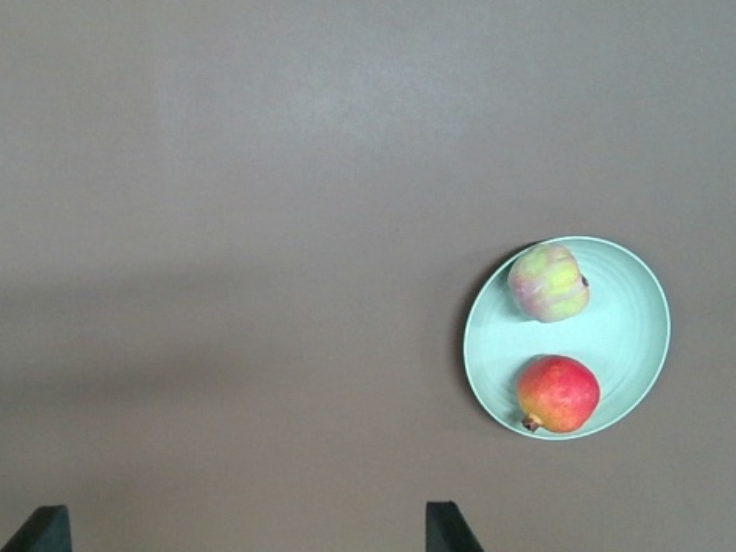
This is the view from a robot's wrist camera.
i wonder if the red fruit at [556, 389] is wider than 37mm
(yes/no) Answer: yes
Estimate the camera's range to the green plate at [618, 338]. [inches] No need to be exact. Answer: 26in
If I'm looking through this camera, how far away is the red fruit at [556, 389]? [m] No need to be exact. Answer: 0.60m
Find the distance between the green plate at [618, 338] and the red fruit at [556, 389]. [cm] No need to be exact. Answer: 12cm
